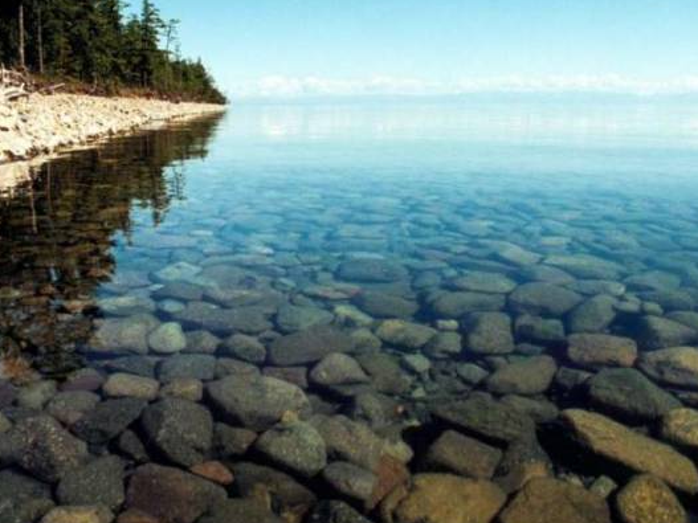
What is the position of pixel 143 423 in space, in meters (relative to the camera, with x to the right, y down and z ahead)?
(-1.65, 1.30, 5.39)

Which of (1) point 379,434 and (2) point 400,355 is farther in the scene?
(2) point 400,355

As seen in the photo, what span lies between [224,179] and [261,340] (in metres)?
15.2

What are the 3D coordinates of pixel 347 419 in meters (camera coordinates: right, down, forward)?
(0.00, 1.34, 5.49)

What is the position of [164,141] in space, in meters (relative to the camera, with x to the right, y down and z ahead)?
(-9.90, -6.55, 35.24)

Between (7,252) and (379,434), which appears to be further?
(7,252)

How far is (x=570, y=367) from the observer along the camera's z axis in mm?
6395

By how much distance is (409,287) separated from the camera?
901 cm

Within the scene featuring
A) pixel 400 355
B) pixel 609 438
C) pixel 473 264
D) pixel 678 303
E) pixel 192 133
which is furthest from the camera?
pixel 192 133

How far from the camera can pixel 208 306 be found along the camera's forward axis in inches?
322

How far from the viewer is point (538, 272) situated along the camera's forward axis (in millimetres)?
9687

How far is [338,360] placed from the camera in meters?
6.55

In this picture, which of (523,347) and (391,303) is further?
(391,303)

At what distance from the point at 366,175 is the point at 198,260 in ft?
42.1

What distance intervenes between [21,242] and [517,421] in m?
9.16

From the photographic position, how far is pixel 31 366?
6.40m

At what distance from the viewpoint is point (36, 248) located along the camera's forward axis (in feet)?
35.6

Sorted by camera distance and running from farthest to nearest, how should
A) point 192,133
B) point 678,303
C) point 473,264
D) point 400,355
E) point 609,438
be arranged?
point 192,133 → point 473,264 → point 678,303 → point 400,355 → point 609,438

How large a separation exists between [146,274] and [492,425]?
6.03 meters

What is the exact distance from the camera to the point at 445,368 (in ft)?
21.2

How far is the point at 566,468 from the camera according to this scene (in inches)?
189

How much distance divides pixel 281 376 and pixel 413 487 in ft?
7.22

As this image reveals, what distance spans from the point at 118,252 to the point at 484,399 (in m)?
7.24
